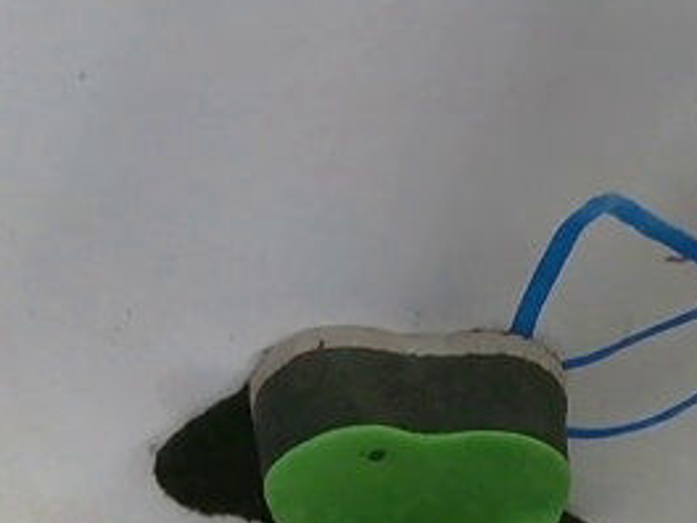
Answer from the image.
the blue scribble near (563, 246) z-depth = 11.4 centimetres
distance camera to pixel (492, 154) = 10.3 centimetres
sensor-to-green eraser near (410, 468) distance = 12.0 centimetres
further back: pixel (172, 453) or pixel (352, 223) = pixel (172, 453)
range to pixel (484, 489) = 12.1 centimetres
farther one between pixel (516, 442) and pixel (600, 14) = pixel (516, 442)
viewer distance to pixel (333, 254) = 11.4 centimetres
